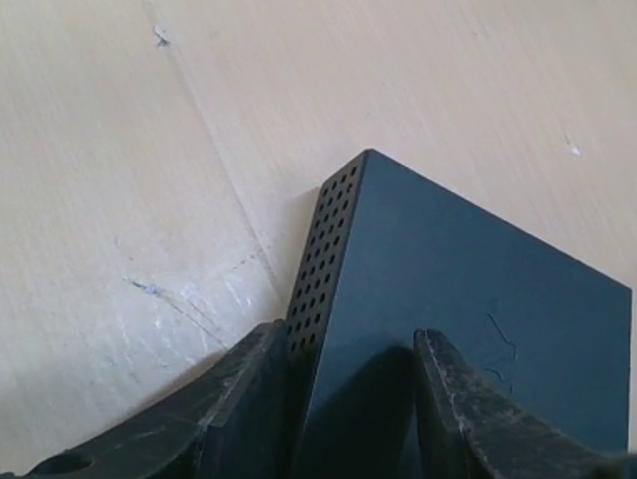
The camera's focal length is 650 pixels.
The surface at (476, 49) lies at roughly 23.1 centimeters from the camera.
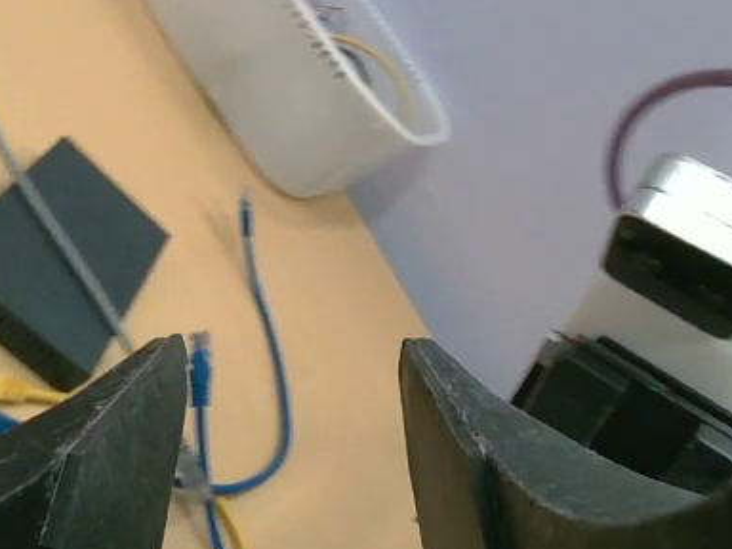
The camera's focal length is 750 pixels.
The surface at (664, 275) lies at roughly 20.7 centimeters from the camera.
